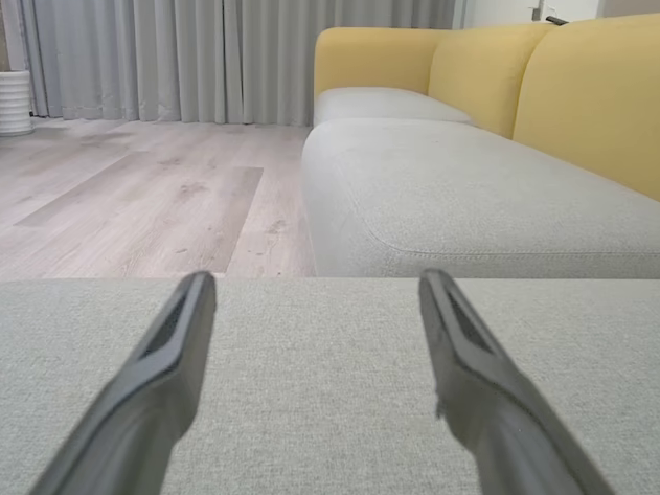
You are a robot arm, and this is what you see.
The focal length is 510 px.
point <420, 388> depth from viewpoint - 1.0 feet
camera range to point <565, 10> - 6.4 feet
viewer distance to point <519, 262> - 2.1 feet
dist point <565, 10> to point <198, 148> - 6.0 feet
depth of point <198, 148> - 9.0 feet
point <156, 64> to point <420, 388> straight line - 12.0 feet
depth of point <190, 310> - 0.3 feet
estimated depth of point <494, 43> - 6.0 feet
